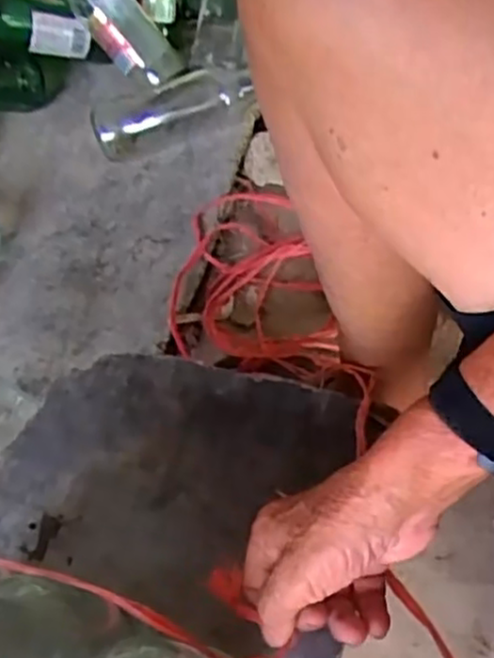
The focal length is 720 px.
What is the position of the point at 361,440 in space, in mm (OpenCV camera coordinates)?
(85, 82, 520)

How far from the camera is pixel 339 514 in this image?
364mm

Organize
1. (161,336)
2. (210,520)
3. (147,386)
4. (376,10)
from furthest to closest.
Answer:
1. (161,336)
2. (147,386)
3. (210,520)
4. (376,10)

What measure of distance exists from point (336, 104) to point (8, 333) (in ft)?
1.926

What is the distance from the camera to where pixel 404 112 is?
0.341m

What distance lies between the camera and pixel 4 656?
1.092ft

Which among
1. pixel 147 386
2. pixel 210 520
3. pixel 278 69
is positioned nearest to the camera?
pixel 278 69

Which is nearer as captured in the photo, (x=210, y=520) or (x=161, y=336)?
(x=210, y=520)

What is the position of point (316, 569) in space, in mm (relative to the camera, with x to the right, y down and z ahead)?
(36, 126, 364)

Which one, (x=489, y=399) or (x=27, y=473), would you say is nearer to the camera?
(x=489, y=399)

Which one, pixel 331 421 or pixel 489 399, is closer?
pixel 489 399

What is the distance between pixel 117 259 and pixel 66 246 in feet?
0.217

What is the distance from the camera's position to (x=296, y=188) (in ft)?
1.481

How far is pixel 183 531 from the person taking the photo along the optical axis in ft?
1.691

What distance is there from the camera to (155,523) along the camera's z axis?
52.2 cm

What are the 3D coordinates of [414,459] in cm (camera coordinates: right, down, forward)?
(8.3, 6.5, 34.7)

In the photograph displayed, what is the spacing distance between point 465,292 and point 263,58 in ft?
0.526

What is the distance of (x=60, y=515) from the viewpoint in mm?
545

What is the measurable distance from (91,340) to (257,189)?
0.897ft

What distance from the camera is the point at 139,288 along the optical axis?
33.03 inches

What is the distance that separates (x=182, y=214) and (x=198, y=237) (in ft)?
0.175

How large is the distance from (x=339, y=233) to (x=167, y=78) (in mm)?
563

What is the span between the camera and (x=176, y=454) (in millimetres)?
548
